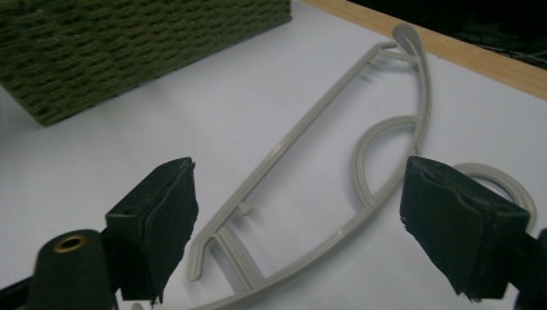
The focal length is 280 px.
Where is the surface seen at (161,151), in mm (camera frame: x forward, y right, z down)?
(280, -111, -3)

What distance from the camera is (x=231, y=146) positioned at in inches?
10.89

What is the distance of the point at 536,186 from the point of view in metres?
0.220

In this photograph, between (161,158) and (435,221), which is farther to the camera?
(161,158)

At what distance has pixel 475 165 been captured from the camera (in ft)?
0.758

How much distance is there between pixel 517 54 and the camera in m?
1.485

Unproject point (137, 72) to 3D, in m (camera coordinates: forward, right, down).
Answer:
(0.348, -0.169, -0.102)

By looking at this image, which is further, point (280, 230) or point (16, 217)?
point (16, 217)

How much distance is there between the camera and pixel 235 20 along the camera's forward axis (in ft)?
1.287

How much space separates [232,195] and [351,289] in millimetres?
106

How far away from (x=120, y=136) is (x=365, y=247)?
0.266 meters

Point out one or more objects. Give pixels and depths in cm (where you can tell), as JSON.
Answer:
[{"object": "basket", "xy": [130, 44], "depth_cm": 32.5}, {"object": "hanger", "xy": [284, 147]}]

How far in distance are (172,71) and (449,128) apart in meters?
0.335

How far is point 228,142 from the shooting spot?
0.280 meters

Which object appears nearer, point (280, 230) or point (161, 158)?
point (280, 230)

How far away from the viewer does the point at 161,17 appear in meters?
0.331

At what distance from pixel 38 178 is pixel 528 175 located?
437mm

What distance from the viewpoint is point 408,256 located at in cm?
19.2
